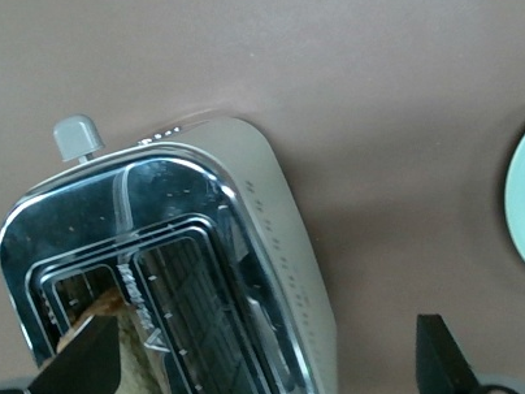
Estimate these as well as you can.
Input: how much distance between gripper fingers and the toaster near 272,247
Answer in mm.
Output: 132mm
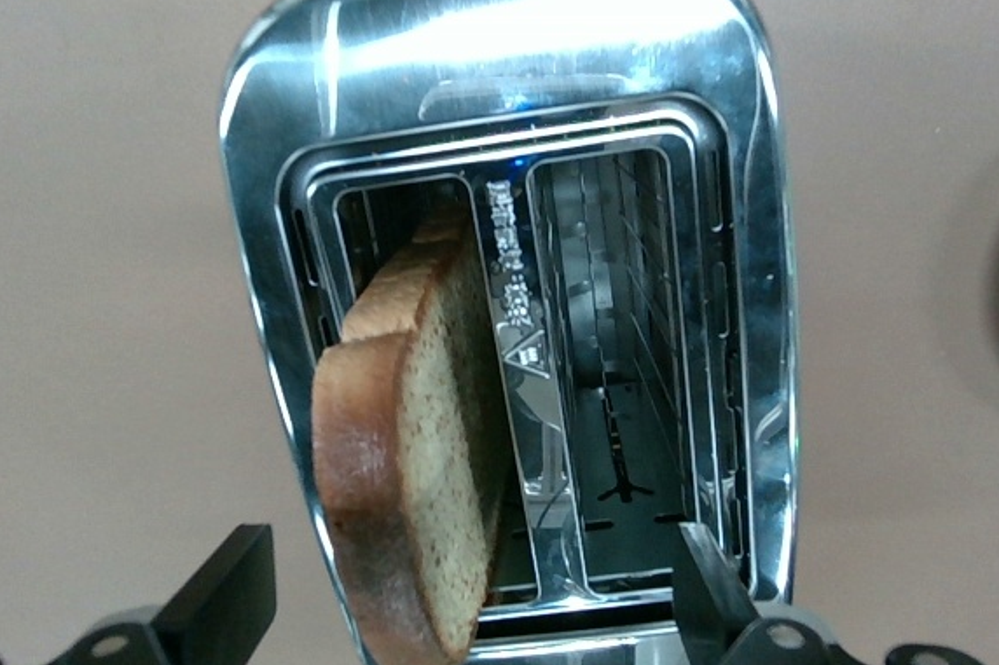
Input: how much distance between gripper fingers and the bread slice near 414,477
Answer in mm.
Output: 22mm
